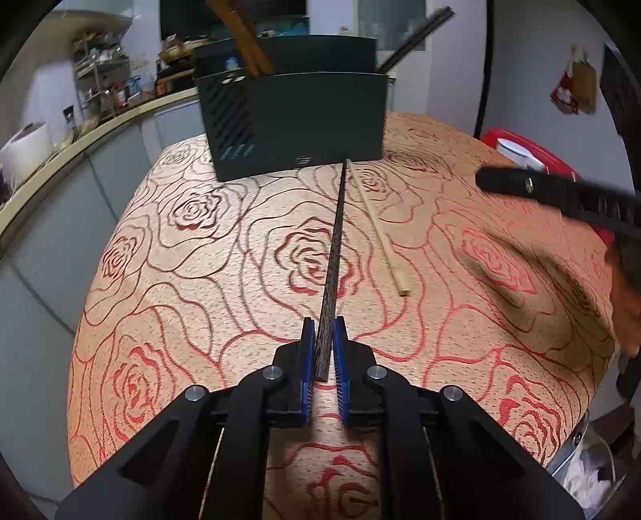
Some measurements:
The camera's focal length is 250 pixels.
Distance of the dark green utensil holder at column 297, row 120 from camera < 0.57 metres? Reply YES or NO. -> YES.
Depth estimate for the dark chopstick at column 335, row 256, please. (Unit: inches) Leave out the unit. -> 6.8
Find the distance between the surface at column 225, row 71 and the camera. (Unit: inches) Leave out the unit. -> 6.8
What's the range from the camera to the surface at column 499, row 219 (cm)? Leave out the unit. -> 20.7
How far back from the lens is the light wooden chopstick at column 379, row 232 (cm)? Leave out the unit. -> 18.6
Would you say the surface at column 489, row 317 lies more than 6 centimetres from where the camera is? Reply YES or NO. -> YES.
